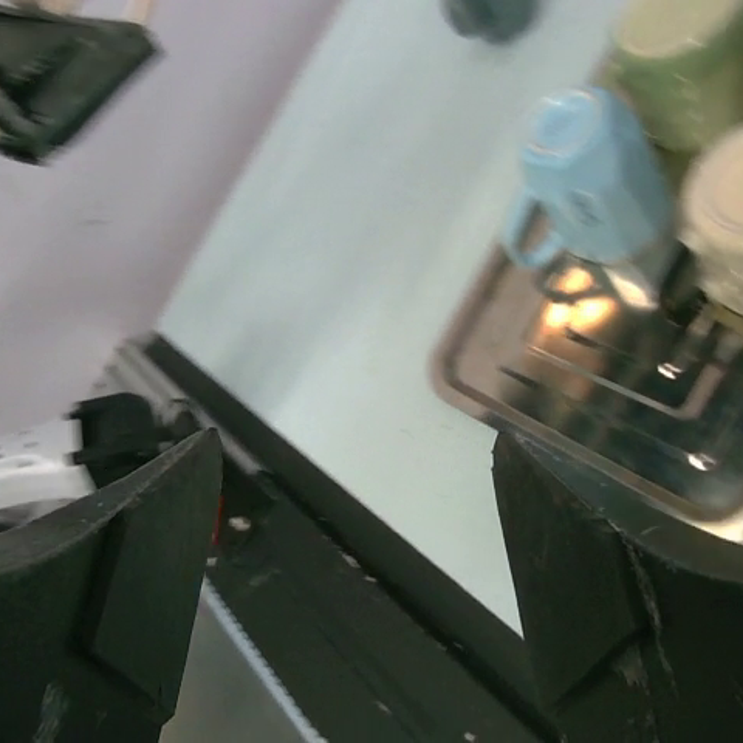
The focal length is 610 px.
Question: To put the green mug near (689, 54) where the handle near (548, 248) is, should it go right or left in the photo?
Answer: Left.

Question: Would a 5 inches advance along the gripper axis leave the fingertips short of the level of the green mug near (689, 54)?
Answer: Yes.

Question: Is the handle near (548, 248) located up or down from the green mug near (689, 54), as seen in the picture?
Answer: Down.

